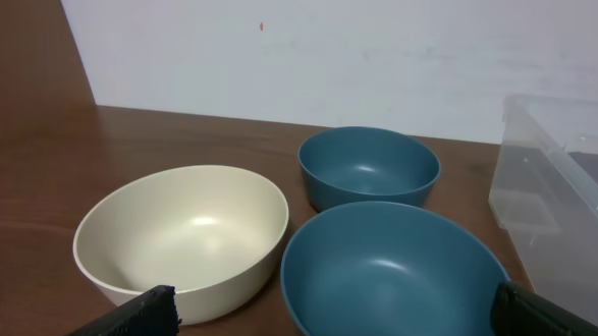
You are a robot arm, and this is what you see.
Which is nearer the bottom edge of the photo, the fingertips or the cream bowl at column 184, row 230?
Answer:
The fingertips
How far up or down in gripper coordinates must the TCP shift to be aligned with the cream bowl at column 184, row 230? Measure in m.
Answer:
Down by 0.128 metres
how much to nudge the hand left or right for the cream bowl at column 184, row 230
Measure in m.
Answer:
Left by 0.153 metres
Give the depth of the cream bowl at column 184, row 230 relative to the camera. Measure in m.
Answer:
0.352 metres
